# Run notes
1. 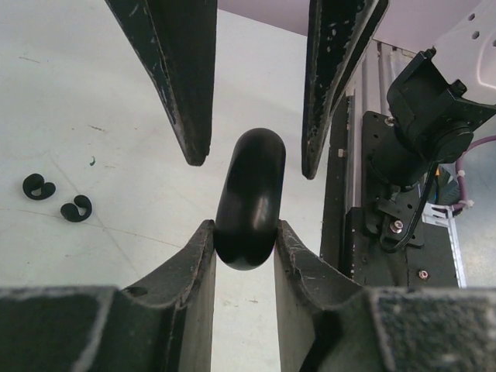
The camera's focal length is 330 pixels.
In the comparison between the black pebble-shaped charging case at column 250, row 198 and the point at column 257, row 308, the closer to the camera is the black pebble-shaped charging case at column 250, row 198.
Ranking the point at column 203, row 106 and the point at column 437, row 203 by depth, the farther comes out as the point at column 437, row 203.
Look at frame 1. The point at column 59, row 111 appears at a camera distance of fifteen inches.
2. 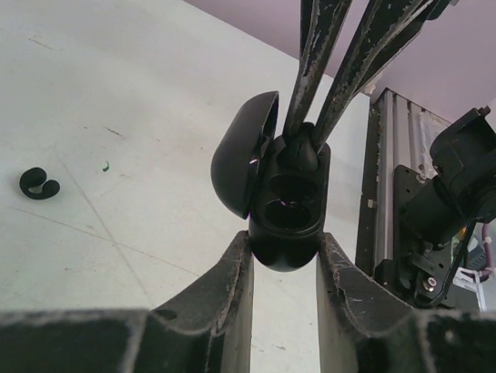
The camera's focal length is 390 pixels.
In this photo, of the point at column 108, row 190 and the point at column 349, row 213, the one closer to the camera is the point at column 108, row 190.
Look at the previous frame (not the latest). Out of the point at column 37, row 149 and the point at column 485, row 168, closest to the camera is the point at column 37, row 149.
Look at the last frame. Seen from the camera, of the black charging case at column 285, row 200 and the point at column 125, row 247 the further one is the point at column 125, row 247.
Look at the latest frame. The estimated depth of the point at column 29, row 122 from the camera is fifteen inches.
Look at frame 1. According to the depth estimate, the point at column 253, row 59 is twenty inches from the camera.
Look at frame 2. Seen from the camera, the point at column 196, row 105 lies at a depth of eighteen inches.
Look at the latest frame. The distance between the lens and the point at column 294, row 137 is six inches.
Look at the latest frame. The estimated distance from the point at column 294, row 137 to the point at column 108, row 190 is ten inches.
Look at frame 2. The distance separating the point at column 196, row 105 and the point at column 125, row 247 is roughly eight inches.
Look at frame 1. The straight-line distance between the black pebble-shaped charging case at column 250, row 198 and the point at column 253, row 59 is seventeen inches.
